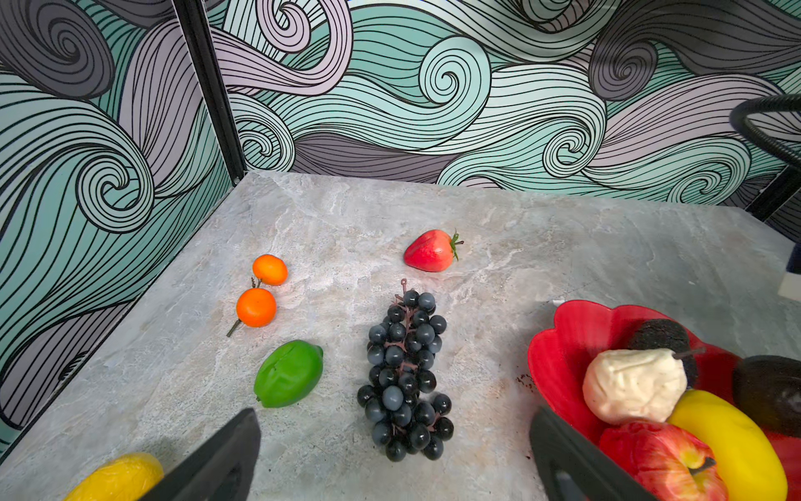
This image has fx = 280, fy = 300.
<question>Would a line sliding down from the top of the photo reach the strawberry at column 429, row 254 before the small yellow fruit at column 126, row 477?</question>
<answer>yes</answer>
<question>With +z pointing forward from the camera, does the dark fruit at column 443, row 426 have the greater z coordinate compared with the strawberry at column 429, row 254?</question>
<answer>no</answer>
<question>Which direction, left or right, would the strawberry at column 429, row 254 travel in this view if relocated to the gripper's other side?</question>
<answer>left</answer>
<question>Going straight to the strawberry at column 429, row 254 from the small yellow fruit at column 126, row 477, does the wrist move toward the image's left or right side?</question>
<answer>right</answer>
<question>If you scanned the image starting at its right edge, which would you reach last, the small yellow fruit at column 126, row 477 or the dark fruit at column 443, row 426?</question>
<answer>the small yellow fruit</answer>
